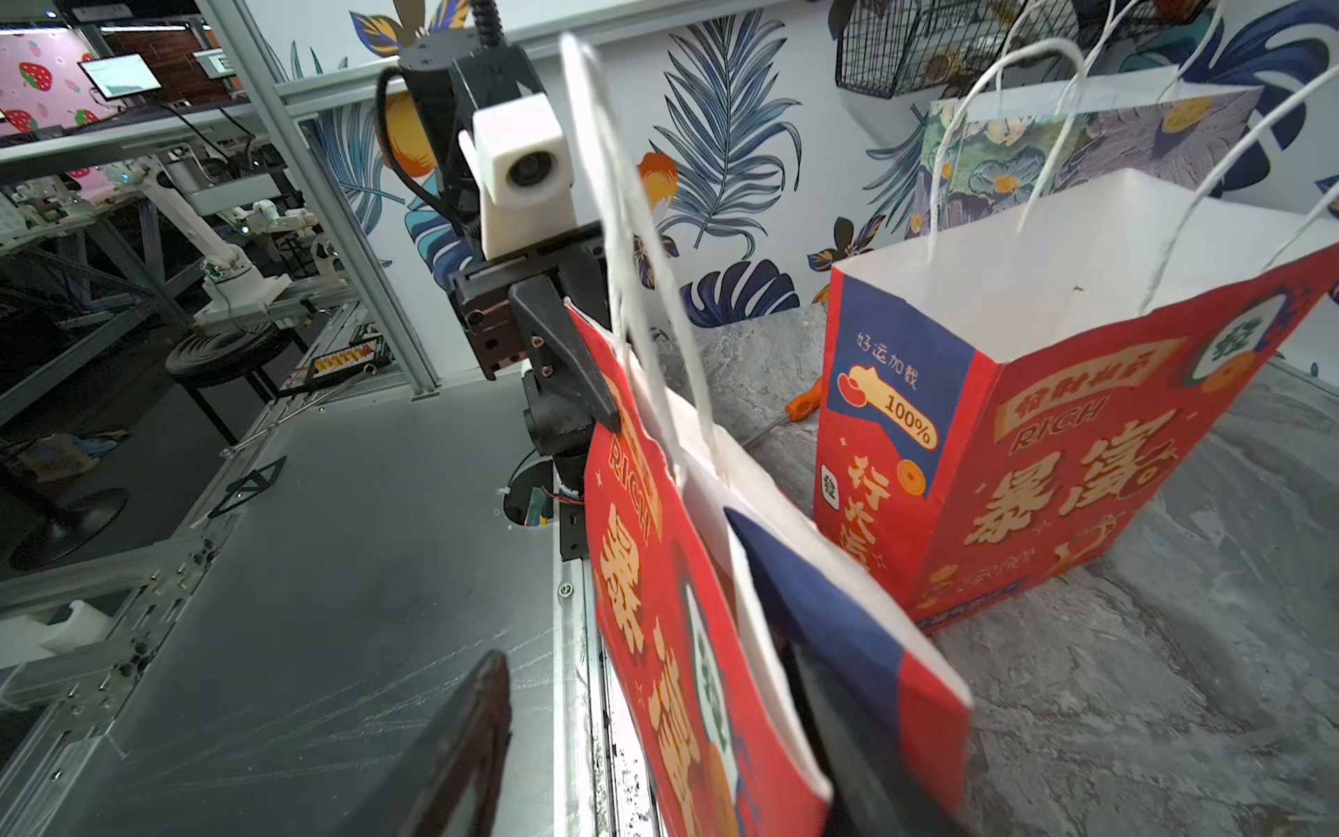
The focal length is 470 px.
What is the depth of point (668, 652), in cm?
14.0
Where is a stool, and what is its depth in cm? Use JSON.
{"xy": [211, 358], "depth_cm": 130.2}
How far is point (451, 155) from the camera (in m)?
0.25
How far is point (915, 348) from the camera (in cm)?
24.1
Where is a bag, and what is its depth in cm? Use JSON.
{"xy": [1039, 358], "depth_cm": 20.5}
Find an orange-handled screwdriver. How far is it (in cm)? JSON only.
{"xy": [806, 402], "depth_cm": 57.3}
